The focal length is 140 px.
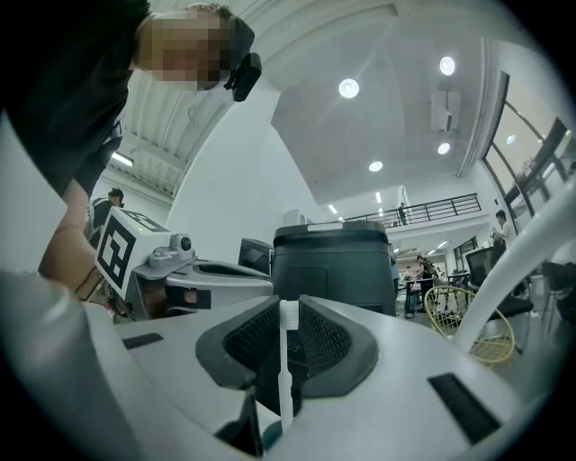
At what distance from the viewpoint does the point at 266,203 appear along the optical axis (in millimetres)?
1970

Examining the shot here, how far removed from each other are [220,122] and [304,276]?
2.377 ft

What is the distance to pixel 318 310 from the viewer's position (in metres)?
0.08

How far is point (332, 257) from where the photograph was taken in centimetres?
49.5

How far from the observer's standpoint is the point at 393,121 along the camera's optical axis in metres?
2.71

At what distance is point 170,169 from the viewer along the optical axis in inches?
83.80

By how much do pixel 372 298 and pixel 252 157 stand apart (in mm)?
746

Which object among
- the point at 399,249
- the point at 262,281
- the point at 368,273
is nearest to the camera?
the point at 262,281

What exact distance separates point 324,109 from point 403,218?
4724 mm

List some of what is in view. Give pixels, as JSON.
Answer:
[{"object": "white toothbrush", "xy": [284, 373]}]

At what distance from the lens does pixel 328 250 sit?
508 millimetres

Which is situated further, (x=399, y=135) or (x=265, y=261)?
(x=399, y=135)

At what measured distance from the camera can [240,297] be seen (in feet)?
0.38

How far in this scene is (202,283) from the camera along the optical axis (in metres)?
0.10

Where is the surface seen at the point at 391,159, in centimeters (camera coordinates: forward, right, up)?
(396.1, 373.0, 256.1)

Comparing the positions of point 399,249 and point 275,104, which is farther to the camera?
point 399,249

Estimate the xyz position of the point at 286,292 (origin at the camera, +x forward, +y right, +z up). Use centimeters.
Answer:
(51.2, -0.9, -24.7)

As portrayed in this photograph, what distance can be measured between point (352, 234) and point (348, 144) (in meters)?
4.68
